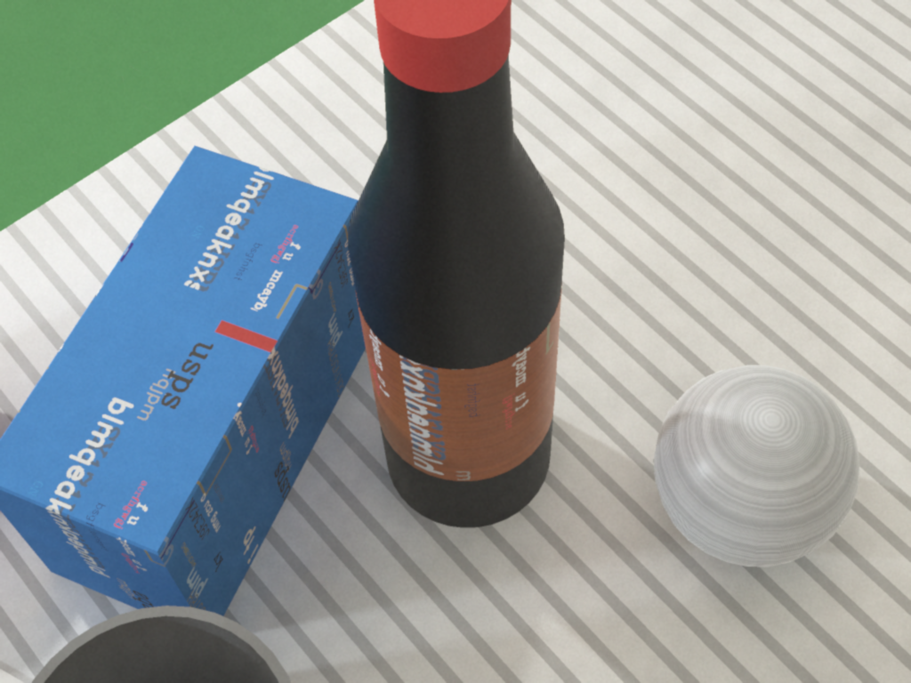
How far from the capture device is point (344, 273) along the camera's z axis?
0.457 m

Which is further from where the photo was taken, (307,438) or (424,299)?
(307,438)

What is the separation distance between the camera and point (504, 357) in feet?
1.225

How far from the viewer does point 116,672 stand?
0.399 m

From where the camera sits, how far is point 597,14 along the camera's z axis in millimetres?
594

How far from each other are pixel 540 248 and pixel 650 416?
15.8 centimetres

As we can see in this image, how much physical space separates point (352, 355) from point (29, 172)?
1304 millimetres

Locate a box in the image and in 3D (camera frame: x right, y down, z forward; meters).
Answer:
(189, 389), at (-0.082, 0.015, 0.413)

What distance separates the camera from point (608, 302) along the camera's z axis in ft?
1.698

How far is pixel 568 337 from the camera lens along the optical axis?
510 millimetres

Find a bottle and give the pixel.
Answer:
(457, 269)

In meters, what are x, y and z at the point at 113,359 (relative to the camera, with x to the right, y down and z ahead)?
(-0.107, 0.006, 0.419)

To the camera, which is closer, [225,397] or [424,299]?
[424,299]

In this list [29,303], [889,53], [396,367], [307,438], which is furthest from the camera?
[889,53]

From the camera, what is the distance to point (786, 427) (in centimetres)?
41.5

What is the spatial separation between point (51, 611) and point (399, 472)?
0.130 meters

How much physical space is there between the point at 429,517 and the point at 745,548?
0.369 feet

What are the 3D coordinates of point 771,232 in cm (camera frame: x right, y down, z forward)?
(12.6, -4.3, 53.2)

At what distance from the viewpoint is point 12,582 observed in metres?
0.468
